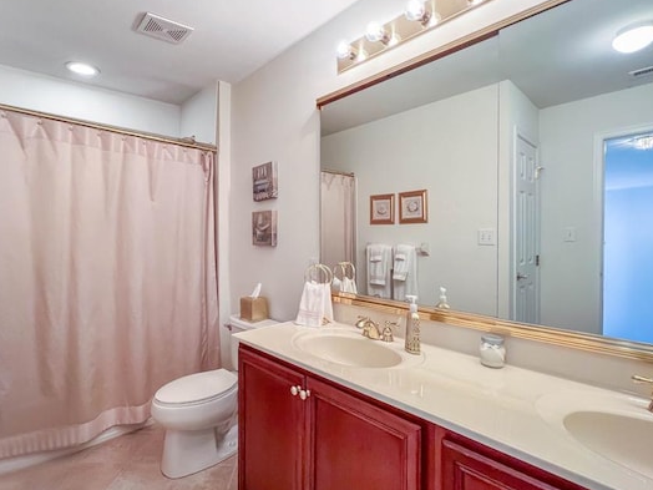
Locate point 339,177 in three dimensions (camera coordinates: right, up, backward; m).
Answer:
(0.06, 0.34, -1.72)

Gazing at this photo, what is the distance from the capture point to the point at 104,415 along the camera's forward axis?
1.93 metres

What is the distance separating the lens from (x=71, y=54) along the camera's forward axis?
2011 mm

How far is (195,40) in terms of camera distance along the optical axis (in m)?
1.91

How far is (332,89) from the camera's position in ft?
5.75

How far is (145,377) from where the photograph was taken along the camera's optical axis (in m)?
2.08

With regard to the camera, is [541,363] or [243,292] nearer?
[541,363]

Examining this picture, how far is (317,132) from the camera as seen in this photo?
1815 mm

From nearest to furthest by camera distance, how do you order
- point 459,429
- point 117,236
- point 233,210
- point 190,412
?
point 459,429 < point 190,412 < point 117,236 < point 233,210

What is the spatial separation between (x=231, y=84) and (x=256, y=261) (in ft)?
4.28

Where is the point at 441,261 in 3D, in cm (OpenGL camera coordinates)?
(46, -7, -136)

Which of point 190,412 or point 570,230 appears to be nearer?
point 570,230

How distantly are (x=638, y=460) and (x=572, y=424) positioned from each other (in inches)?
6.2

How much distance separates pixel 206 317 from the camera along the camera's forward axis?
7.71ft

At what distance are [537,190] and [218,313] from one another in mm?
2087

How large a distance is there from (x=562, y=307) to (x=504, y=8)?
102cm

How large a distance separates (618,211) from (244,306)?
180 cm

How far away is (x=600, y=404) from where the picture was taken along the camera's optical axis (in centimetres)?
86

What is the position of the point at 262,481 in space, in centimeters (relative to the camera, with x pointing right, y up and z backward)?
(-26, -95, -128)

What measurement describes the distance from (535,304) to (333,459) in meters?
0.83

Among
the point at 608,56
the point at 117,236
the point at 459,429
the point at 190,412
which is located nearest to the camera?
the point at 459,429

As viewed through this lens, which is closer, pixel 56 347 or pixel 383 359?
pixel 383 359

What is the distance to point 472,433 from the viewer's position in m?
0.73
